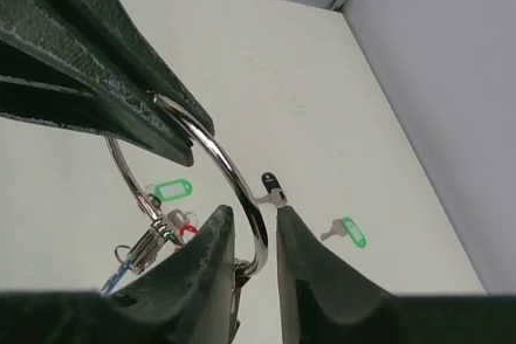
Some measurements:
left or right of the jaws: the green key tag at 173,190 left
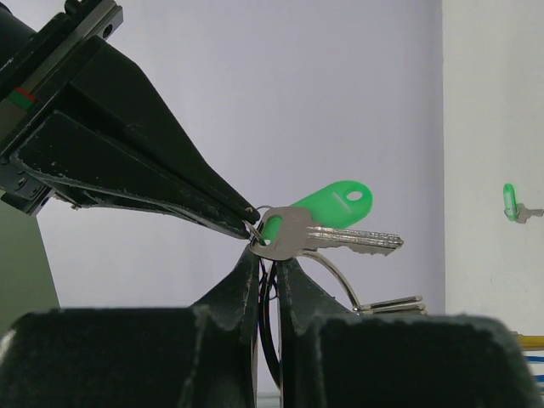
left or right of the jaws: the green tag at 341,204 right
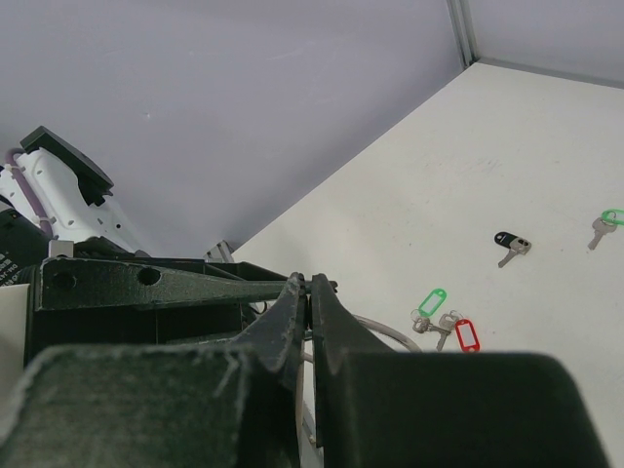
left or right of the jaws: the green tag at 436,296 right
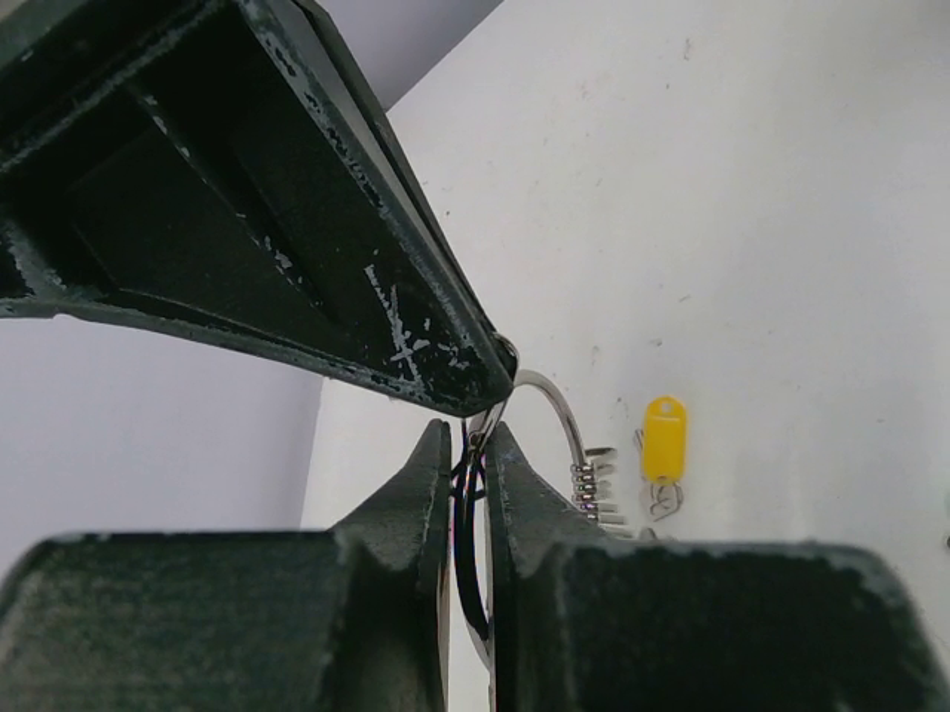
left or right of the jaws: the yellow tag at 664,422 right
